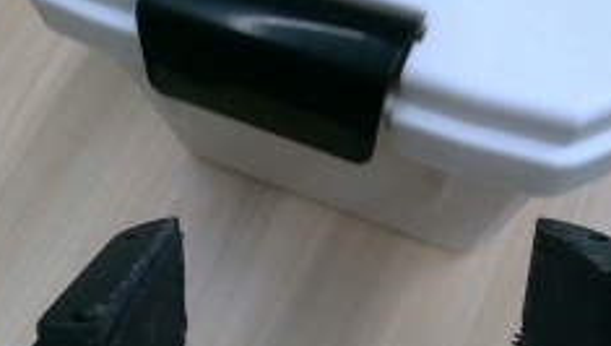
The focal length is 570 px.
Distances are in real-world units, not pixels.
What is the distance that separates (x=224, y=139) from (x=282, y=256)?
0.208 feet

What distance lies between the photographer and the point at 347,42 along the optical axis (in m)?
0.131

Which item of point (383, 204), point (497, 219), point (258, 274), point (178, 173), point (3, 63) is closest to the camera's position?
point (497, 219)

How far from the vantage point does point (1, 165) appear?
30.1 cm

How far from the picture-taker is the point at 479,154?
0.135 meters

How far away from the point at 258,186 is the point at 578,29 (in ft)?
0.585

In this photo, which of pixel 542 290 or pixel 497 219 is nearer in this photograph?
pixel 542 290

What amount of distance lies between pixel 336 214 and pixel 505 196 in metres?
0.103

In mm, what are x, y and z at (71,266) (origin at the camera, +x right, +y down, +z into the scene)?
(-115, 46, 274)

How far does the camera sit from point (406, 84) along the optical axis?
0.131m

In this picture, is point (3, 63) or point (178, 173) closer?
point (178, 173)

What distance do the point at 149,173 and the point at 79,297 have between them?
0.222 metres

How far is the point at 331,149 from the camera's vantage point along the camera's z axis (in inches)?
5.81

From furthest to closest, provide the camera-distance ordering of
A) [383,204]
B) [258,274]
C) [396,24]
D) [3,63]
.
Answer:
[3,63], [258,274], [383,204], [396,24]

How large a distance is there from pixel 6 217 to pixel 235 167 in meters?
0.122

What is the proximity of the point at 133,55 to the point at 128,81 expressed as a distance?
0.155 meters

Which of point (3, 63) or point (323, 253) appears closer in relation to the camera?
point (323, 253)

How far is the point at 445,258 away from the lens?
0.846 feet

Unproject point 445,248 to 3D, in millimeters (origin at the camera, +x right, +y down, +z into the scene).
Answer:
(64, 35, 256)

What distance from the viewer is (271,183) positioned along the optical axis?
0.278 m

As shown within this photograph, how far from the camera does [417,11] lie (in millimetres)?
134

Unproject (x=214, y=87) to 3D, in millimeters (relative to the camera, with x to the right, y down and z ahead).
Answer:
(-24, -22, 148)

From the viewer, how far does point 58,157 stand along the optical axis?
0.980 ft
